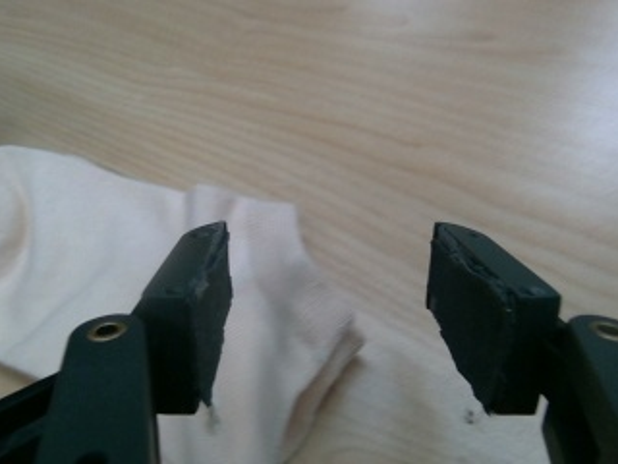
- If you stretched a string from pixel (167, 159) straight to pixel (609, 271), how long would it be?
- roughly 7.4 inches
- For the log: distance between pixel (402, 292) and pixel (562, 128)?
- roughly 4.3 inches
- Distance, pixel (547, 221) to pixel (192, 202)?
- roughly 5.4 inches
